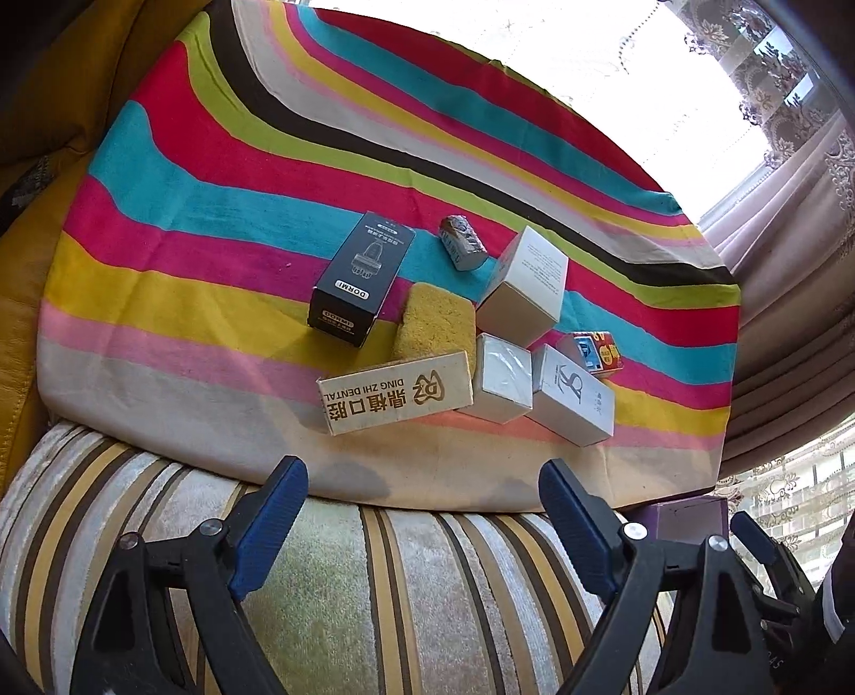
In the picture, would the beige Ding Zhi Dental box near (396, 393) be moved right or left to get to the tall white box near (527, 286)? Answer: Right.
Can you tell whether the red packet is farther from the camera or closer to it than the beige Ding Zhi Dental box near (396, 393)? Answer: Farther.
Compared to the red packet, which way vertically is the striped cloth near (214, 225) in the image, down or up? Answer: Up.
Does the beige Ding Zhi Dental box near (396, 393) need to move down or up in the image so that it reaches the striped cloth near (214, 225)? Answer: Up.
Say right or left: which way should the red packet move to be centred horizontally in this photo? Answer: Left.
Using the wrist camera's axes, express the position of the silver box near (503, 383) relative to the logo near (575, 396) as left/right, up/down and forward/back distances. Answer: 60 mm to the left, then 11 mm up, then 21 mm back.
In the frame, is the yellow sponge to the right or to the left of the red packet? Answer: Left.
